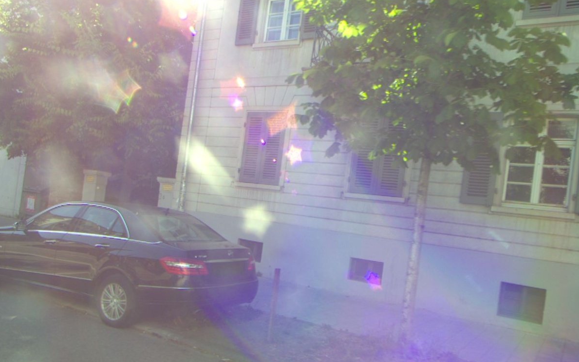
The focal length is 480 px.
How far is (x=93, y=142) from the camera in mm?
13748

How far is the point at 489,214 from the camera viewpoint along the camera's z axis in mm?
8672

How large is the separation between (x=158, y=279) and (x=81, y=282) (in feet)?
4.28

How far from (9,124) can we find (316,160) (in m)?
9.31

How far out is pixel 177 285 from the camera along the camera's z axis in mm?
5578

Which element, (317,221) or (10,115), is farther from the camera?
(10,115)

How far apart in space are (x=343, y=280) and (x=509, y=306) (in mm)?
3267

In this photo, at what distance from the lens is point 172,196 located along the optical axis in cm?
1317

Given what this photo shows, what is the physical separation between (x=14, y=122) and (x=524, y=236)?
45.0ft

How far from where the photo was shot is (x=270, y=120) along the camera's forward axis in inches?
461

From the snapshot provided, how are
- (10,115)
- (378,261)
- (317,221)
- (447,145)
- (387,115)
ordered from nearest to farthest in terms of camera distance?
1. (387,115)
2. (447,145)
3. (378,261)
4. (317,221)
5. (10,115)

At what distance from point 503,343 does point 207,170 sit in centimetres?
813

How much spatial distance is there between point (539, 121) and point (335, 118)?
2215 millimetres

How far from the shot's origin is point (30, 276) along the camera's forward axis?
6.77 m

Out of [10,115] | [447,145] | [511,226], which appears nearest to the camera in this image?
[447,145]

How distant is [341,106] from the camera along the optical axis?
522 centimetres

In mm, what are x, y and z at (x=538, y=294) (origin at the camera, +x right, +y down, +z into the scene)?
(4427, 1925, 8185)

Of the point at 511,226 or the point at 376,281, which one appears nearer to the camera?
the point at 511,226

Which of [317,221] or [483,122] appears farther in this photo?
[317,221]

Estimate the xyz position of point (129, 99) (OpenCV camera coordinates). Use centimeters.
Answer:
(-394, -192, 1234)

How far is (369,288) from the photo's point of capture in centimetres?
965

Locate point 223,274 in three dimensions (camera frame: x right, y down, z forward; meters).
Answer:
(-0.84, 1.16, 6.13)

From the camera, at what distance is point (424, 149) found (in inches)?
193
